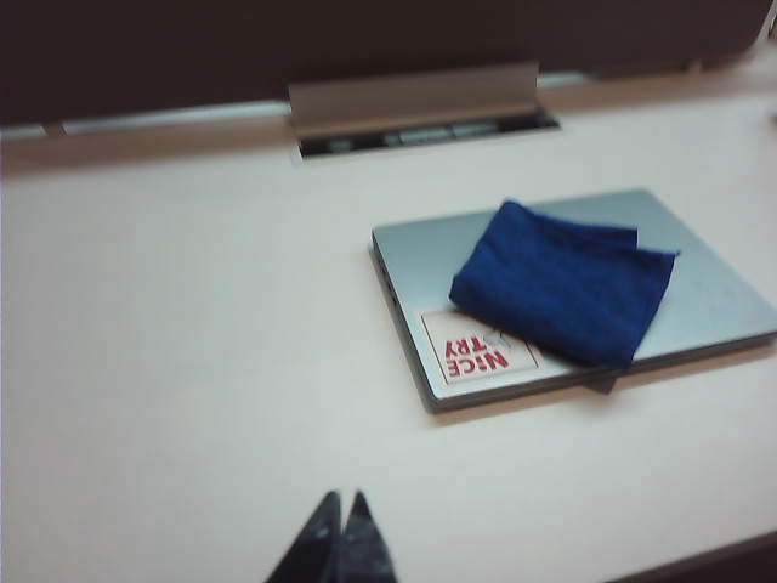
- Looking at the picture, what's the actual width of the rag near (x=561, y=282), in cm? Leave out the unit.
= 16.2
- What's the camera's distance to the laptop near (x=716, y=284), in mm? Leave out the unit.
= 512
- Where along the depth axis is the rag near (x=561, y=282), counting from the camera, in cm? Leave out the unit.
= 48.7
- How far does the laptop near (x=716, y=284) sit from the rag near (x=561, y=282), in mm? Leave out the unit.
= 152
